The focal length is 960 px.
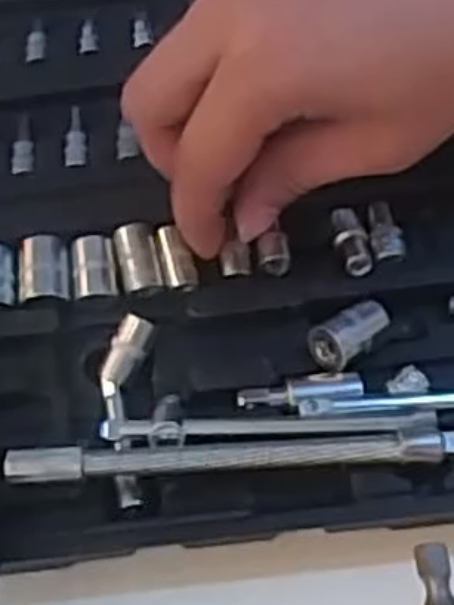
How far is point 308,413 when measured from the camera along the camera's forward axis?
0.290 metres

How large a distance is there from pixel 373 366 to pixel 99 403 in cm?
8.8

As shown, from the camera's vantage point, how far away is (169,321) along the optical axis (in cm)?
32.3

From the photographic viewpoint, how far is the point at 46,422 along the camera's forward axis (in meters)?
0.303

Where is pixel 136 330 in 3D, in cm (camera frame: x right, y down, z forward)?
(-2.9, 0.9, 30.9)

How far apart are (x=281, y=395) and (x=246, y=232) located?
56mm

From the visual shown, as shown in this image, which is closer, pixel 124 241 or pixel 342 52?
pixel 342 52

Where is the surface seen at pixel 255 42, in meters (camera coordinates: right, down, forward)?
(0.008, -0.070, 0.253)

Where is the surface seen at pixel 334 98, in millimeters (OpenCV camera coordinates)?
(30, -56, 263)

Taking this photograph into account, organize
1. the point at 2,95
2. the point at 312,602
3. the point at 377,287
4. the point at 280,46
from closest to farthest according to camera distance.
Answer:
the point at 280,46, the point at 312,602, the point at 377,287, the point at 2,95

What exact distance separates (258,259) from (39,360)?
3.12 inches

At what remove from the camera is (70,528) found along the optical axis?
0.280 meters

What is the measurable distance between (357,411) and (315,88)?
0.314 feet

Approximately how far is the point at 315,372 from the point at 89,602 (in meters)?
0.096

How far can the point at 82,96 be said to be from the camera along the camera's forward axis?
37.2cm

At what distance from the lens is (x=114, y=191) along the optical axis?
1.105ft

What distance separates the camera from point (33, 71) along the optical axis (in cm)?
37.6

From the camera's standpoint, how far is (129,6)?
0.403m

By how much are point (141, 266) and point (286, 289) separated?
4.8 cm

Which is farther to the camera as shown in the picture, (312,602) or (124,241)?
(124,241)

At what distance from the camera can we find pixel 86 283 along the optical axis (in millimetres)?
320

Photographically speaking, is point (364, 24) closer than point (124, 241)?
Yes

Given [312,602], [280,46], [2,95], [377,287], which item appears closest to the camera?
[280,46]
